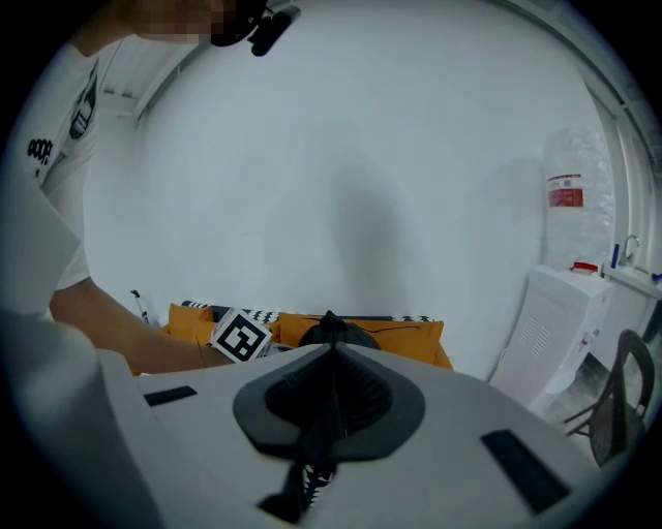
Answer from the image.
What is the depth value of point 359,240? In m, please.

Roughly 0.568 metres.

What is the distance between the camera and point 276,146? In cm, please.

54.7 centimetres from the camera.

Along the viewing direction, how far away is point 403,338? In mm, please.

Approximately 440 millimetres.

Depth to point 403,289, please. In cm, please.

56.9 centimetres.

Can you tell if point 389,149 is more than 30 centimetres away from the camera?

yes

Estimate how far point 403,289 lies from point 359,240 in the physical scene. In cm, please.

About 25.6 centimetres.

